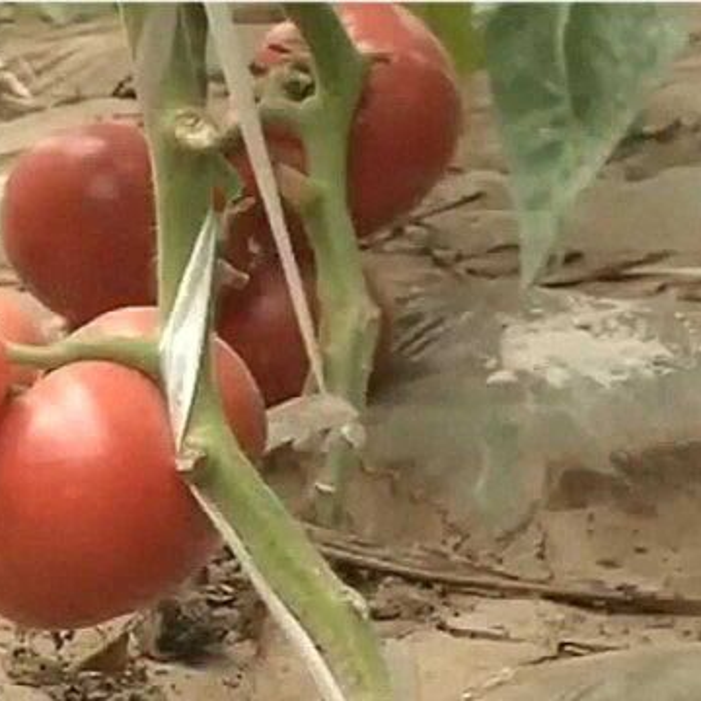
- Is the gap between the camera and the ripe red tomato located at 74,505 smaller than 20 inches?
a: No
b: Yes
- a
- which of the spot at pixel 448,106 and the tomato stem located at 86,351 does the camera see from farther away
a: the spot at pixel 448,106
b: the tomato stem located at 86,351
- a
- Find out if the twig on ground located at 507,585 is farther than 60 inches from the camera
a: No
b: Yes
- a
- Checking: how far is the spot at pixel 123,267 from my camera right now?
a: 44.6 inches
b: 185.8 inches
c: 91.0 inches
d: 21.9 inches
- a
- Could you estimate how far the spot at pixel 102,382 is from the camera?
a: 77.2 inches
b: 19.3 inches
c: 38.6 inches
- c
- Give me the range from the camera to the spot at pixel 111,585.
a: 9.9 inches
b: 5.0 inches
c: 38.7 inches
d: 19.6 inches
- c
